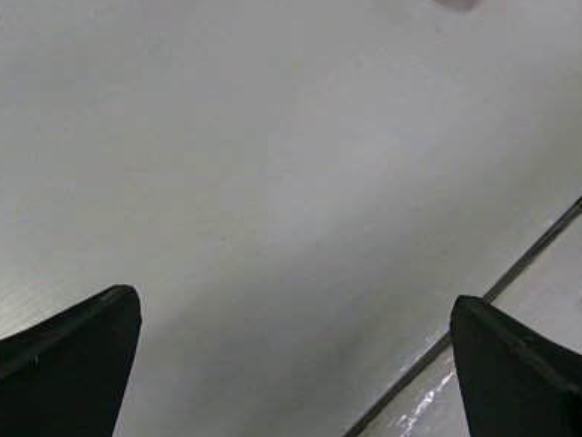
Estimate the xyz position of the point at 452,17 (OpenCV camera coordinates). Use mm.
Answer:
(100, -124, 362)

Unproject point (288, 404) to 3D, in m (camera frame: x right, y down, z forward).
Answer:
(-0.001, 0.089, 0.277)

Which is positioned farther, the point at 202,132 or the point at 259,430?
the point at 202,132

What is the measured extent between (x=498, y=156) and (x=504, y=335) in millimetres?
261

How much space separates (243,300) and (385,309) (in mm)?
75

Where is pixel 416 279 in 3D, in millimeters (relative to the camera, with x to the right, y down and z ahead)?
(68, 33, 313)

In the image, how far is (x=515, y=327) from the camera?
11.5 centimetres

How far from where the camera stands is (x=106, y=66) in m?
0.289

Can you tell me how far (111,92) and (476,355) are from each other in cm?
22.5

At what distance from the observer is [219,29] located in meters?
0.312

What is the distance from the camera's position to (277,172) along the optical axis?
11.94 inches

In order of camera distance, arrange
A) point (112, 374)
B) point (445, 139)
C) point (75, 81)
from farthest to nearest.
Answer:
point (445, 139) → point (75, 81) → point (112, 374)

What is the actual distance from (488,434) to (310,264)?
0.186m

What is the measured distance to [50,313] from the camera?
0.256m

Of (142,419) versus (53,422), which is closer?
(53,422)

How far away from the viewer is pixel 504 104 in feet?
1.179

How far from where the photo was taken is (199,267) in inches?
11.03

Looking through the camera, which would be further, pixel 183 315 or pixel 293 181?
pixel 293 181

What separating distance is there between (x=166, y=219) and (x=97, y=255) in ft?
0.115

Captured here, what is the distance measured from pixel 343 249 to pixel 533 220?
12.6 centimetres

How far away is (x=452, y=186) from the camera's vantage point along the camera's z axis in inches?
13.15

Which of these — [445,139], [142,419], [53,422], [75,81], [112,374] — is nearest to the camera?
[53,422]

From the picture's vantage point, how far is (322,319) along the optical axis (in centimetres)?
29.2
